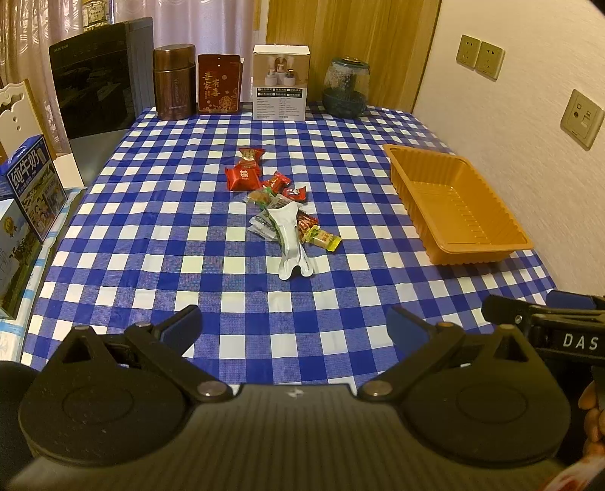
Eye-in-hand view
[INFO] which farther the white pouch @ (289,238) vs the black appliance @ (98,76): black appliance
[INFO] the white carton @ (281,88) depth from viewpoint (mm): 609
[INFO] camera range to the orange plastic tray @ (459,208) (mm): 490
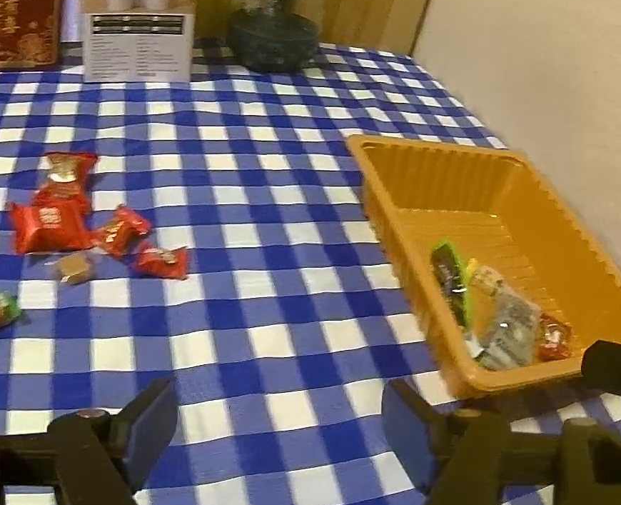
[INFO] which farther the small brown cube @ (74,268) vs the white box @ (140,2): white box
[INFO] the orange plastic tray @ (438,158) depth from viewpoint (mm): 503
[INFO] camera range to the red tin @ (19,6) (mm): 517
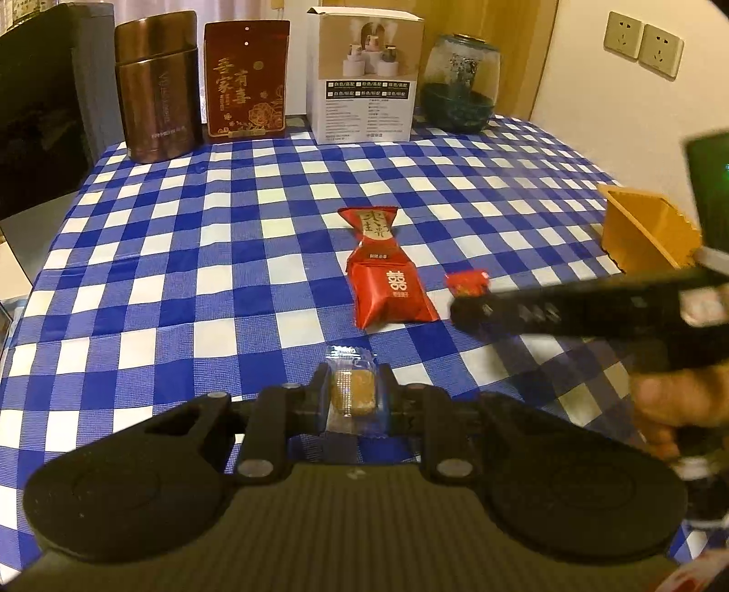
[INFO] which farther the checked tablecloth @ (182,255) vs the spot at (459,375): checked tablecloth @ (182,255)
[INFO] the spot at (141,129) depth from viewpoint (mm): 329
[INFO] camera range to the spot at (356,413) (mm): 124
